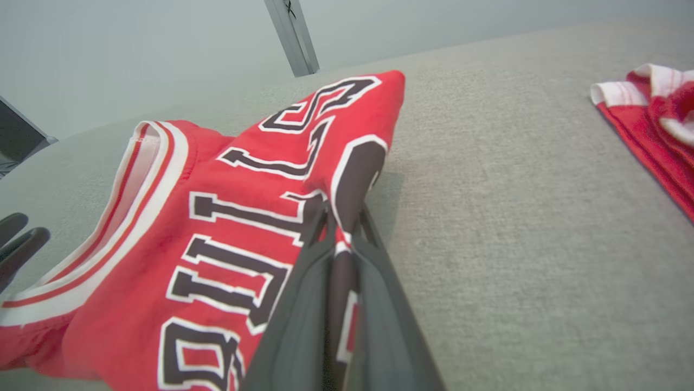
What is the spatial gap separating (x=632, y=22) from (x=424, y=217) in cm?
34.4

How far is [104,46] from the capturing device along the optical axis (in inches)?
24.88

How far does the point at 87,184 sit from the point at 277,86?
239 millimetres

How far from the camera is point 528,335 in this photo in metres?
0.105

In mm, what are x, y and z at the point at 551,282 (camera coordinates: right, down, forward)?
(90, 39, 115)

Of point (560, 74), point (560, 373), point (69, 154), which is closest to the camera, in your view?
point (560, 373)

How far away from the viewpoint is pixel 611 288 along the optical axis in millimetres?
108

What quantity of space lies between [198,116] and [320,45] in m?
0.388

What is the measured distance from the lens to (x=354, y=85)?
119 mm

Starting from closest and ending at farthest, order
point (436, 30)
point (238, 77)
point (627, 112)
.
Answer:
point (627, 112) < point (436, 30) < point (238, 77)

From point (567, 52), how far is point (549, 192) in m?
0.184

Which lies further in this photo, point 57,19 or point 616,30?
point 57,19

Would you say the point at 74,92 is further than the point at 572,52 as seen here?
Yes

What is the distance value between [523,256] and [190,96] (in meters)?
0.830

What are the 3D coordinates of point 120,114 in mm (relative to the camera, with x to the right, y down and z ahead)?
(-693, -241, 793)

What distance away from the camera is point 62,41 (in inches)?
24.80

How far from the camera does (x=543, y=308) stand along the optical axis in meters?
0.109

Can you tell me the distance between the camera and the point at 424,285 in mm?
126

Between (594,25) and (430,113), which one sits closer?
(430,113)

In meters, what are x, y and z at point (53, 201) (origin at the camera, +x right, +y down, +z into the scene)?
(-0.313, 0.010, 0.270)

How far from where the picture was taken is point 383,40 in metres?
0.581

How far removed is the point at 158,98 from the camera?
737mm
